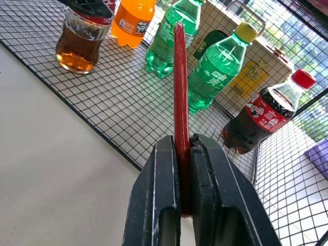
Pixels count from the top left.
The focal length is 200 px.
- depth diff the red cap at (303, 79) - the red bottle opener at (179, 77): 18.3 cm.
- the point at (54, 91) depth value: 23.4 cm.
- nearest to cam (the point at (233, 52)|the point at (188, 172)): The point at (188, 172).
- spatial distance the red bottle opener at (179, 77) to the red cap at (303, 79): 26.4 cm.
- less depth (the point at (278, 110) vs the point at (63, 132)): The point at (63, 132).
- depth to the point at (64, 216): 16.0 cm.
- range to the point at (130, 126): 25.9 cm.
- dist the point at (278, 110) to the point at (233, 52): 9.9 cm.
